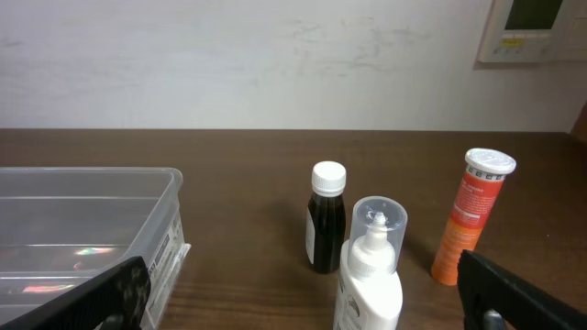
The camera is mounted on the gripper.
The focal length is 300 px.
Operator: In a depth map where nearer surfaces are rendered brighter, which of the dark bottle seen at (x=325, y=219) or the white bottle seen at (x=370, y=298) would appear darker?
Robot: The dark bottle.
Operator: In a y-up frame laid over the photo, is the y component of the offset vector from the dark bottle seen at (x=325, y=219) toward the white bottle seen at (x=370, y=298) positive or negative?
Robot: Negative.
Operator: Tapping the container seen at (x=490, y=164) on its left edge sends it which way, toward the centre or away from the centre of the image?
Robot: Away from the centre.
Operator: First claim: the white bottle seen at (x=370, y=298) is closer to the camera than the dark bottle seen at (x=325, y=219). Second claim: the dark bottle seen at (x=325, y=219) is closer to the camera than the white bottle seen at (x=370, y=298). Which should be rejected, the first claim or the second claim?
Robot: The second claim.
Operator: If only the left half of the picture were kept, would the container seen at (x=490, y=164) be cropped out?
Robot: Yes.
